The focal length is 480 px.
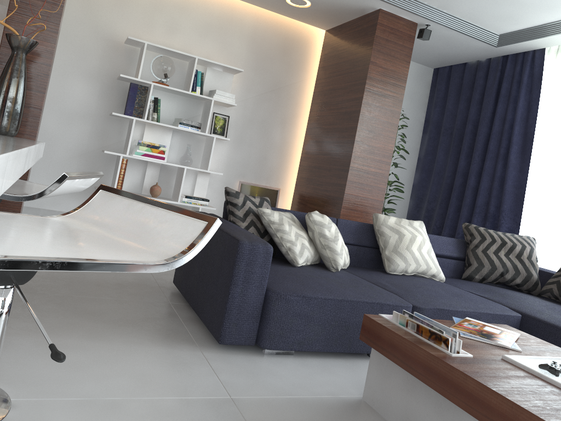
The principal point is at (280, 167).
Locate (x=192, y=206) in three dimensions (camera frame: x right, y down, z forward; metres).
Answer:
(-0.93, 0.42, 5.08)

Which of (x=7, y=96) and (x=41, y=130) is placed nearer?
(x=41, y=130)

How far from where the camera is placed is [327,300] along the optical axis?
228 centimetres

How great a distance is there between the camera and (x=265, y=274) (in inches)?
86.4

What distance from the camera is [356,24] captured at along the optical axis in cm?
487

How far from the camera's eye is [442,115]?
5.91m

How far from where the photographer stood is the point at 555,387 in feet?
4.79

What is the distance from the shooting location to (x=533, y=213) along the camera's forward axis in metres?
4.64

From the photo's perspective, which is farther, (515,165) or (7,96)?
(7,96)

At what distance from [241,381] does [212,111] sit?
3602mm

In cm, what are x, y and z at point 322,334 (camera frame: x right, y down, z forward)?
(20, 78, 228)

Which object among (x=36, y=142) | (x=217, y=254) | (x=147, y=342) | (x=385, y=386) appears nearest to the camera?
(x=36, y=142)

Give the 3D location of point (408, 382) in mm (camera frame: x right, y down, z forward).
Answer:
(455, 765, 1722)

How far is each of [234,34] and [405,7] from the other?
1812 millimetres

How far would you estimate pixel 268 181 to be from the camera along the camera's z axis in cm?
544

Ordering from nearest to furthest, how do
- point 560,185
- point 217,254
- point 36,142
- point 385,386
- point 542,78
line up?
point 36,142
point 385,386
point 217,254
point 560,185
point 542,78

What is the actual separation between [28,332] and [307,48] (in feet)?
14.2

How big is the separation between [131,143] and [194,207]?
0.90m

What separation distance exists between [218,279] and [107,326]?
20.8 inches

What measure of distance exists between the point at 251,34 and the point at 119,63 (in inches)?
56.4

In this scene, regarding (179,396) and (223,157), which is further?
(223,157)

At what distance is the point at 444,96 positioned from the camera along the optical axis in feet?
19.4

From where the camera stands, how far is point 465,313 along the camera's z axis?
2.64m
